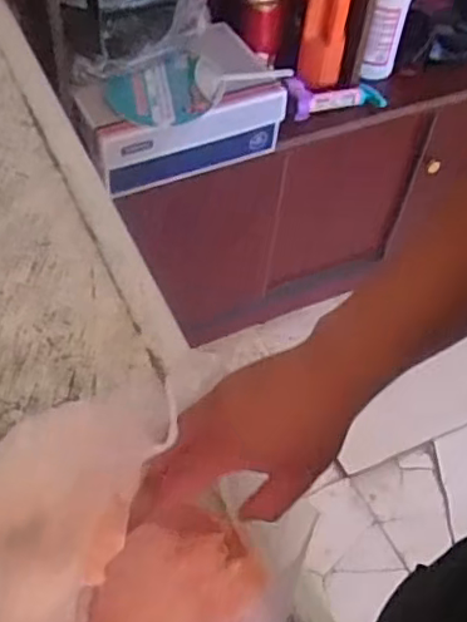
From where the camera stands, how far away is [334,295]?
1820mm

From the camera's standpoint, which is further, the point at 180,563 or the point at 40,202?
the point at 40,202

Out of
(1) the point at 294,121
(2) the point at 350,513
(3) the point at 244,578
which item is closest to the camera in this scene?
(3) the point at 244,578

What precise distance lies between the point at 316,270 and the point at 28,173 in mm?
1038

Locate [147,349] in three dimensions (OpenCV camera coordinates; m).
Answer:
(-0.078, 0.035, 0.633)

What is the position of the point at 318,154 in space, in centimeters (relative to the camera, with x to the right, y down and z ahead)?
(16.3, -30.0, 139.3)

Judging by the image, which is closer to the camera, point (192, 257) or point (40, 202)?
point (40, 202)

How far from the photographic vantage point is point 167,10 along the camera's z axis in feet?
3.792

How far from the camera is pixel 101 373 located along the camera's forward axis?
61.8 cm

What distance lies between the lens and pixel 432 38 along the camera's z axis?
55.43 inches

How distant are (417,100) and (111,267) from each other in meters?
0.917

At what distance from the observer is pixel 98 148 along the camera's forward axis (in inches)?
43.67

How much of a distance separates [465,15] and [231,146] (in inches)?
22.83

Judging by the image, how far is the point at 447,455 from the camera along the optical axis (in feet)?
5.152

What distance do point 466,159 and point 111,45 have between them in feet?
2.806

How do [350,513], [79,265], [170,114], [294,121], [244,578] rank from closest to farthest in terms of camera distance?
[244,578], [79,265], [170,114], [294,121], [350,513]

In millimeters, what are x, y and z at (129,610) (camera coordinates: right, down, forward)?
(-68, 195, 446)

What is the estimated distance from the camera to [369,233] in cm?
167.8

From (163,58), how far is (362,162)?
471mm

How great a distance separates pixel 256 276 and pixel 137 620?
1231 mm

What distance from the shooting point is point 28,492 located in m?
0.437

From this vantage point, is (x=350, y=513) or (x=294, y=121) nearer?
(x=294, y=121)

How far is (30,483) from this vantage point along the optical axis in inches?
17.32
